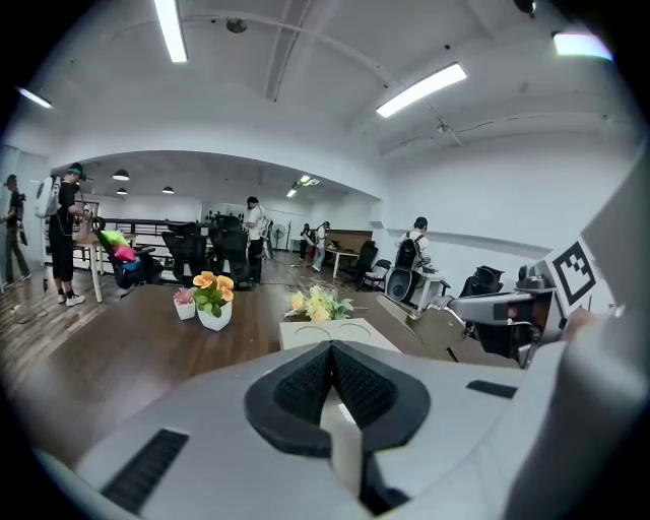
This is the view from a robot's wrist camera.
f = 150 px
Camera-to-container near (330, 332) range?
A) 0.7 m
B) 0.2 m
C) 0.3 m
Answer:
C
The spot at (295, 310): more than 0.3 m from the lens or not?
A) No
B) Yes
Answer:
B
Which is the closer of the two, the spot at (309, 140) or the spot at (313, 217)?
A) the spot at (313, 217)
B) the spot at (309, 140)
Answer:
B
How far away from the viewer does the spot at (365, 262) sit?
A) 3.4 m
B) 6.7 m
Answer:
A
